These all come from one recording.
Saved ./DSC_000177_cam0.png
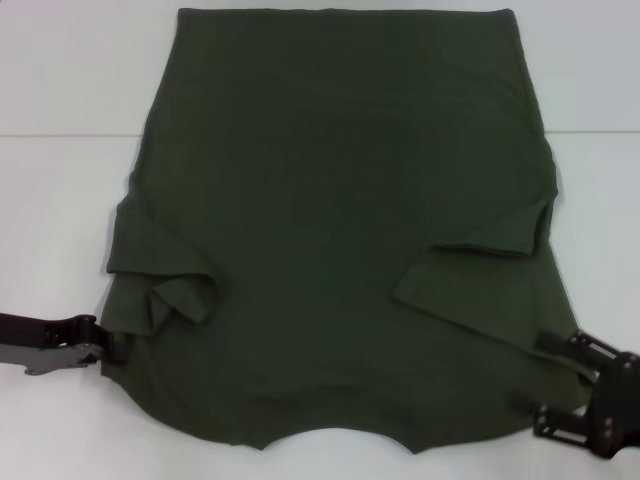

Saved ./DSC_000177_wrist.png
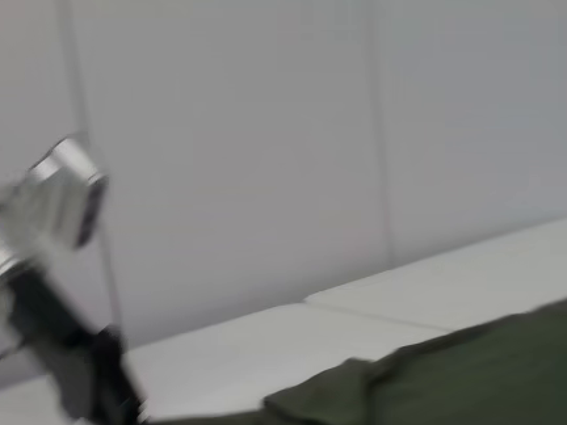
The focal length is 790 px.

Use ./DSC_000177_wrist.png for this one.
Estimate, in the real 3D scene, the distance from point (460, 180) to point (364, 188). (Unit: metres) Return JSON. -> {"answer_m": 0.171}
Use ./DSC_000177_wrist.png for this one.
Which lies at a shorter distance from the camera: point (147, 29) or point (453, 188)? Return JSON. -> {"answer": "point (147, 29)"}
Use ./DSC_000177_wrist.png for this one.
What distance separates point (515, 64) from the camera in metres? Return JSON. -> {"answer_m": 1.199}
